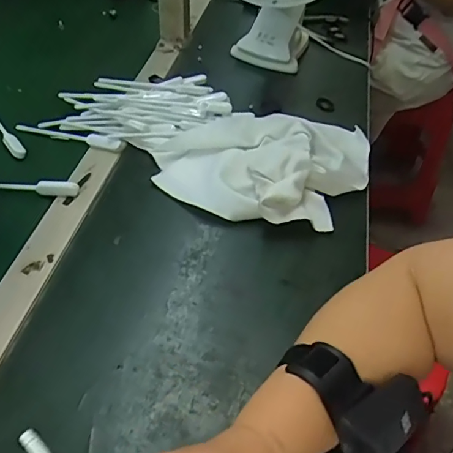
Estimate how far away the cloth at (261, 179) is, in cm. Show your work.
Edges: (151, 154), (368, 182)
Physical span ≈ 25.6 cm
Span in pixels = √((368 - 151)² + (182 - 154)²) = 219 px
Focal length ≈ 470 px
Depth = focal length × physical span / span in pixels = 470 × 25.6 / 219 = 54.9 cm
